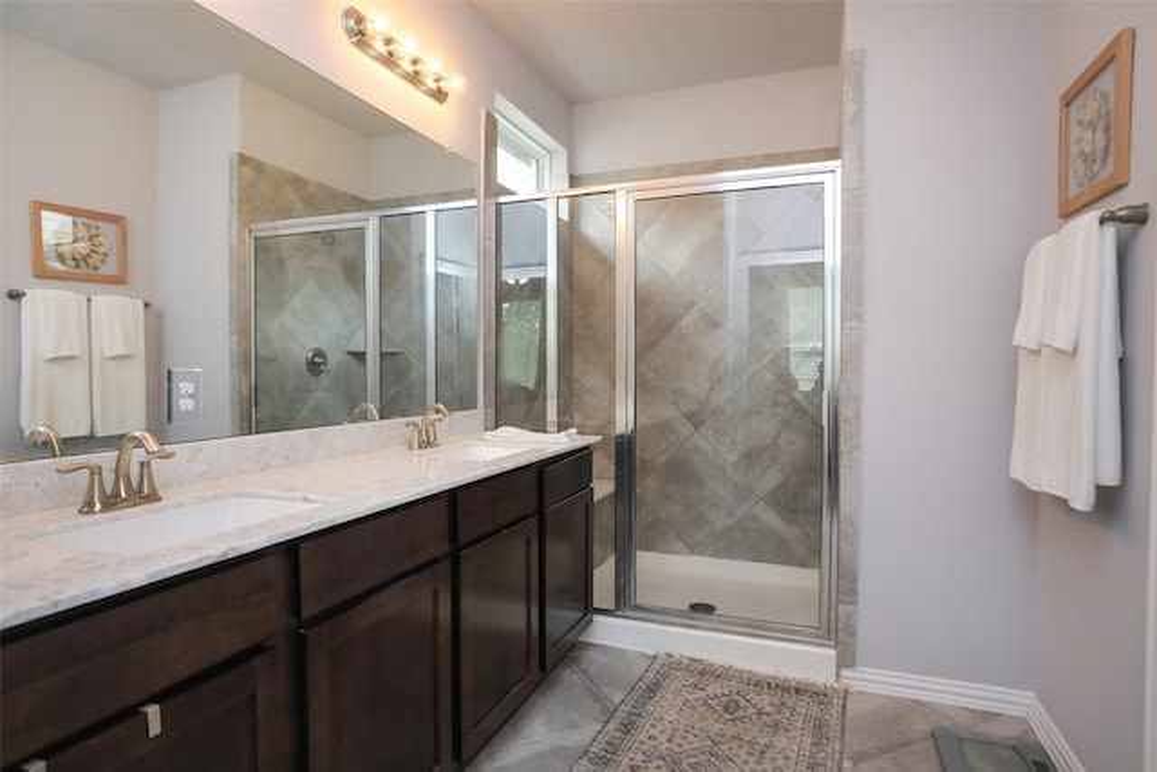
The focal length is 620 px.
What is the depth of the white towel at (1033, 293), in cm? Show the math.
Opposite edges: (1040, 239), (1027, 349)
True size: about 31.2 cm
Apparent size = sqrt((1040 - 1027)^2 + (349 - 239)^2) = 111 px
Distance from the camera = focal length * true size / apparent size = 620 * 31.2 / 111 = 174.3 cm
